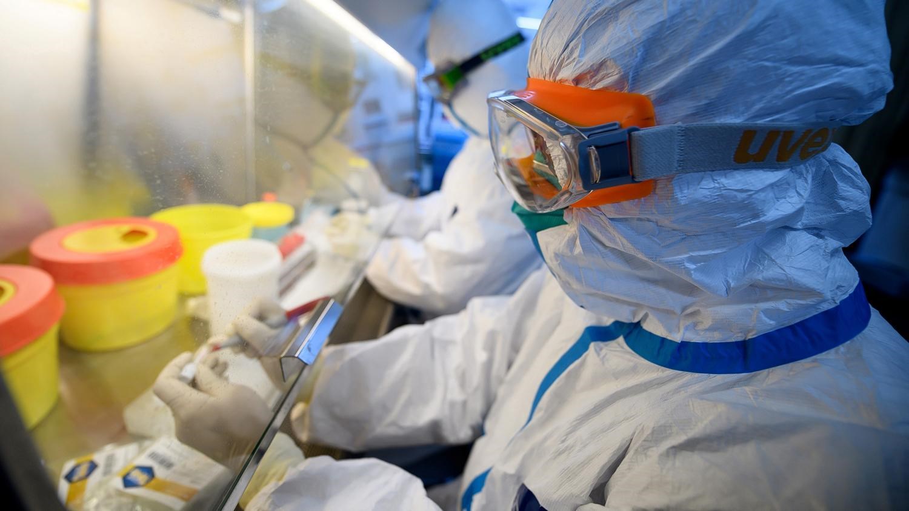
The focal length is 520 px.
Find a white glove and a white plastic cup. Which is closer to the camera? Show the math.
White glove: pixel (213, 411), depth ≈ 53.4 cm
White plastic cup: pixel (239, 278), depth ≈ 61.3 cm
Comparison: 53.4 < 61.3
Closer: white glove
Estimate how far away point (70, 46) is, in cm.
49.5
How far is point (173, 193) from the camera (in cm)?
51.0
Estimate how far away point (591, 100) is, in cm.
48.9
